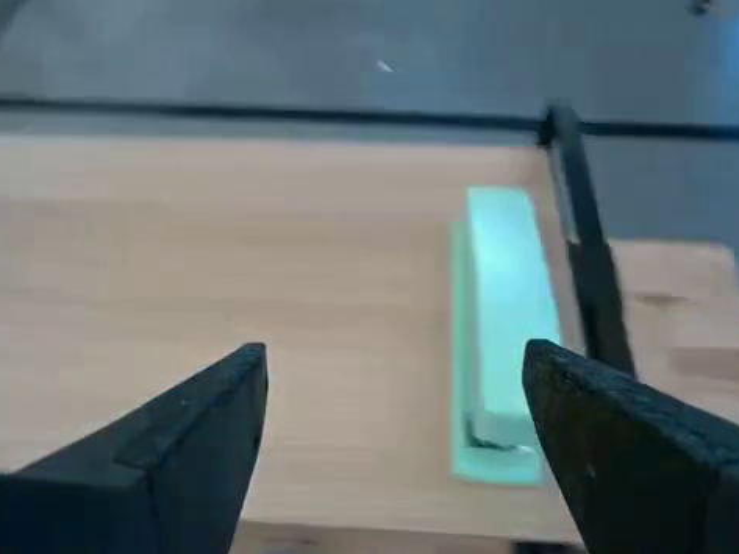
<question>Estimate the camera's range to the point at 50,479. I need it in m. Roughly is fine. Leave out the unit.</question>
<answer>0.04</answer>
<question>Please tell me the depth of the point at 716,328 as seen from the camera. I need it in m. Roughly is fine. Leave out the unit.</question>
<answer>0.40</answer>
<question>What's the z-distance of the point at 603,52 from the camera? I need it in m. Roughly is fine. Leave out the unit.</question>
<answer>1.94</answer>
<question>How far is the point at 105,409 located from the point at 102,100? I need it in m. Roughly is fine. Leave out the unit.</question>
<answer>1.93</answer>
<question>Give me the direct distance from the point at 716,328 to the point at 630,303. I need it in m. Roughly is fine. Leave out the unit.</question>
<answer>0.07</answer>
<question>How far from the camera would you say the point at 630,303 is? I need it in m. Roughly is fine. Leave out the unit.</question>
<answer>0.41</answer>
